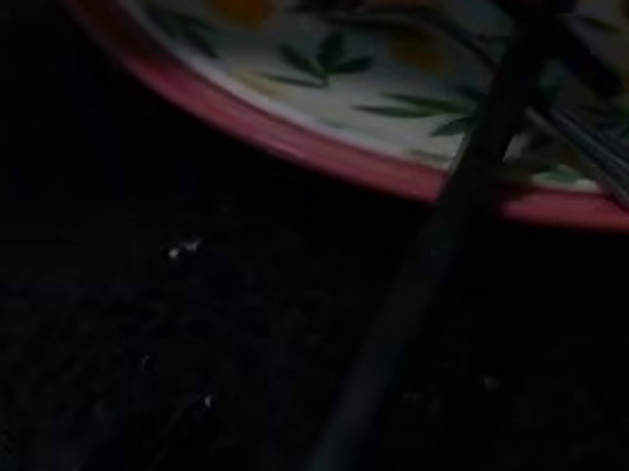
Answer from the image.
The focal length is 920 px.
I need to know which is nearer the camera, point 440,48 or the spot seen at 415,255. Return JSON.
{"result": "spot seen at 415,255"}
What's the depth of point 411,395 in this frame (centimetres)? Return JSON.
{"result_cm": 13.0}
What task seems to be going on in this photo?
It looks like dishes and utensils are being handled, perhaps for washing up, though the exact task is unclear.
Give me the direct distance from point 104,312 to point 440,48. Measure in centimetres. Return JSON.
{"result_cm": 7.9}
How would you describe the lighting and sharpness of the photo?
Very dark and somewhat blurry
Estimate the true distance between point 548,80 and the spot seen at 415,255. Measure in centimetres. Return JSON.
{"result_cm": 4.6}
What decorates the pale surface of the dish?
It has green leaves and orange-yellow shapes painted on it.
